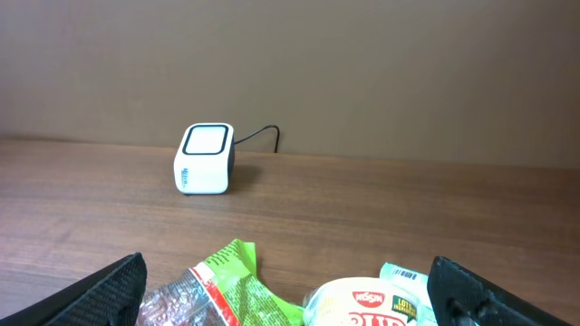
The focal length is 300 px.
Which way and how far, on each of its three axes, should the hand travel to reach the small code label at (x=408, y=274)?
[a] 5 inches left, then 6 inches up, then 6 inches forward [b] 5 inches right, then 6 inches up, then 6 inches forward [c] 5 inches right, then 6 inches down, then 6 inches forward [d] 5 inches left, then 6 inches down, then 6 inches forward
c

